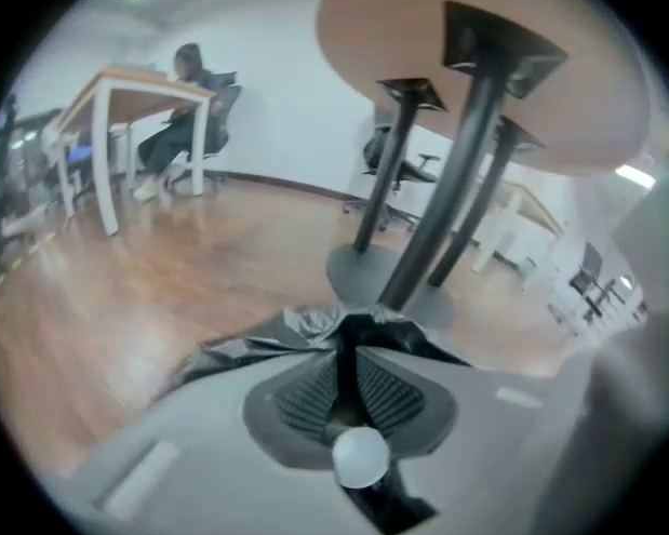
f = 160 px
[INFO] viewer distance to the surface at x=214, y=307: 31.6 cm
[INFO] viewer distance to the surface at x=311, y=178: 146.2 cm
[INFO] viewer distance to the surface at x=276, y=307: 36.7 cm
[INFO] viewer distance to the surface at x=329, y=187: 150.7 cm
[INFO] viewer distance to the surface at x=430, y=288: 59.6 cm
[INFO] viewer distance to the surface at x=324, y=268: 54.6 cm
